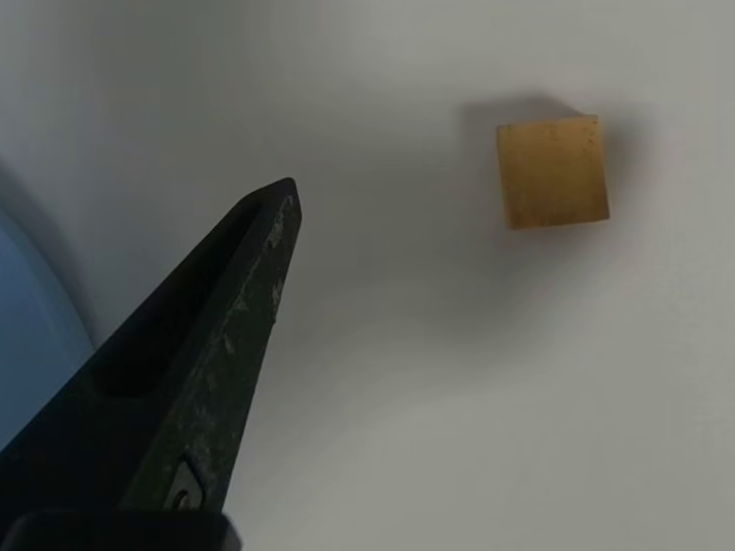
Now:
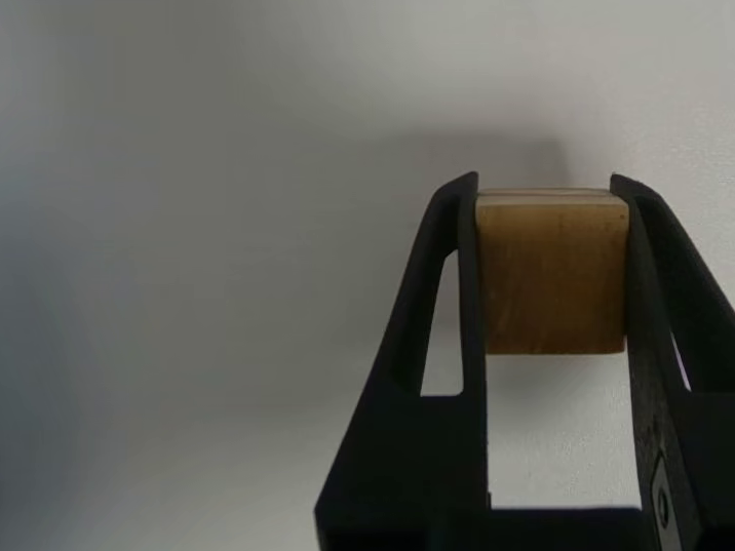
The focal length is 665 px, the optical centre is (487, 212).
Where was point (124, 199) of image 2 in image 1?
[214, 184]
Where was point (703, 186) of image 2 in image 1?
[670, 114]
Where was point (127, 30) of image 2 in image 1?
[204, 52]
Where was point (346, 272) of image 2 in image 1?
[390, 220]
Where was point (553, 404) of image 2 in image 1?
[570, 310]
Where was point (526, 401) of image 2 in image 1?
[547, 310]
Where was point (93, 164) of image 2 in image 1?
[188, 159]
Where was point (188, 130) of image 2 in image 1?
[257, 124]
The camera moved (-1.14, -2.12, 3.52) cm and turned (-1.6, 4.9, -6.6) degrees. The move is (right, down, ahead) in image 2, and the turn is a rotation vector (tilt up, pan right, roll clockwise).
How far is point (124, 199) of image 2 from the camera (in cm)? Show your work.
Same point in image 1: (214, 184)
Lens distortion: small
With the camera's turn undone = (214, 184) rotated by (1.6, -4.9, 6.6) degrees = (151, 128)
Disparity in y = 128 - 199 = -71 px
Pixels from centre = 128 - 212 = -84 px
Depth = (focal length * move down - pixels from centre * move ahead) / disparity = (665 * (-2.12) - (-84) * 3.52) / (-71) = (-1409.8 - (-295.68)) / (-71) = -1114.12 / (-71) = 15.7 cm
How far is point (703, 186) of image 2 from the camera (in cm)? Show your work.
Same point in image 1: (670, 114)
Lens distortion: small
With the camera's turn undone = (670, 114) rotated by (1.6, -4.9, 6.6) degrees = (622, 115)
Disparity in x = 622 - 703 = -81 px
Pixels from centre = 622 - 487 = 135 px
Depth = (focal length * move right - pixels from centre * move ahead) / disparity = (665 * (-1.14) - 135 * 3.52) / (-81) = (-758.1 - 475.2) / (-81) = -1233.3 / (-81) = 15.2 cm
